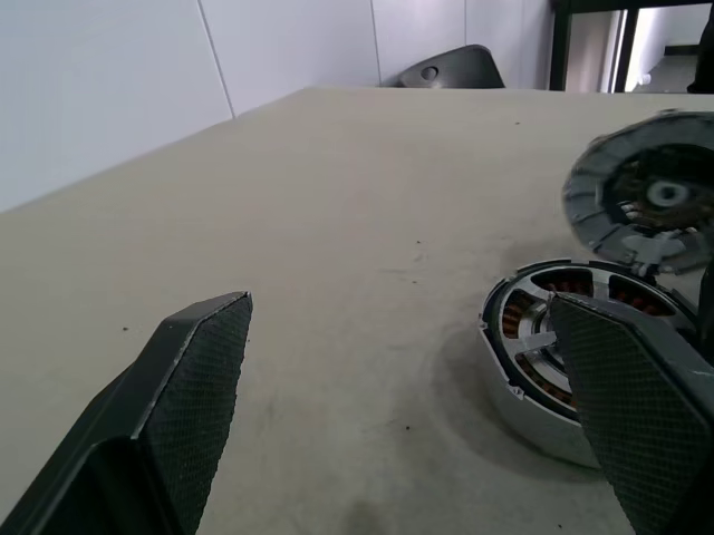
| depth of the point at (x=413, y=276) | 261 mm |
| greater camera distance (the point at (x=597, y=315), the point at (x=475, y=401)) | the point at (x=475, y=401) |
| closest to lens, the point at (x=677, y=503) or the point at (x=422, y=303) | the point at (x=677, y=503) |
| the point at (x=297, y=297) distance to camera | 260 mm |
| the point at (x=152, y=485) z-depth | 60 mm |
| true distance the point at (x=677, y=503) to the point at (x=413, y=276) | 201 mm |
